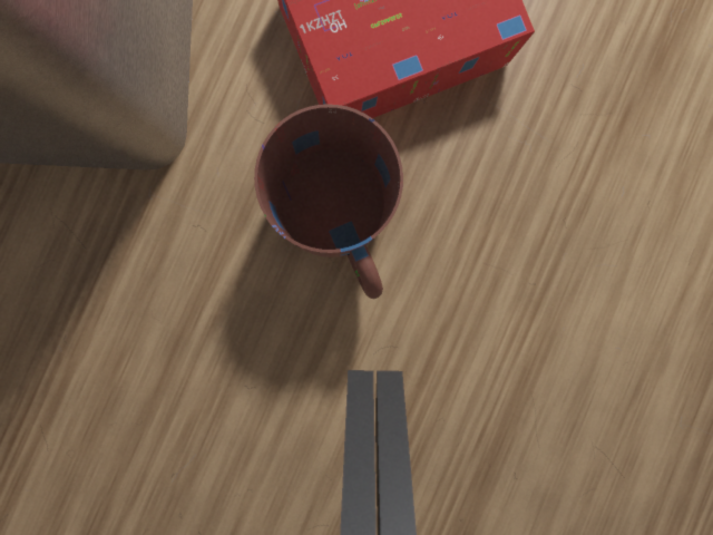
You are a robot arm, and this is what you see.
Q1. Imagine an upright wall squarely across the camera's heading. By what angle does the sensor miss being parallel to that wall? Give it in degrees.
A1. 87°

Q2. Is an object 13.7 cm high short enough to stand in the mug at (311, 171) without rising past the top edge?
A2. no

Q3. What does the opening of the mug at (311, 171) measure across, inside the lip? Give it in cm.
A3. 7.0 cm

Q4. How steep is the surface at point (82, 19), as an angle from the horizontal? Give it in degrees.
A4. 90°

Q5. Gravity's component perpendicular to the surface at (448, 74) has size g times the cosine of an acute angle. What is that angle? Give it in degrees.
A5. 90°

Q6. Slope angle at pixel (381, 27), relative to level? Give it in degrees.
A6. 0°

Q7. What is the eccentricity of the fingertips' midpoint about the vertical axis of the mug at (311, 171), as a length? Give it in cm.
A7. 7.8 cm

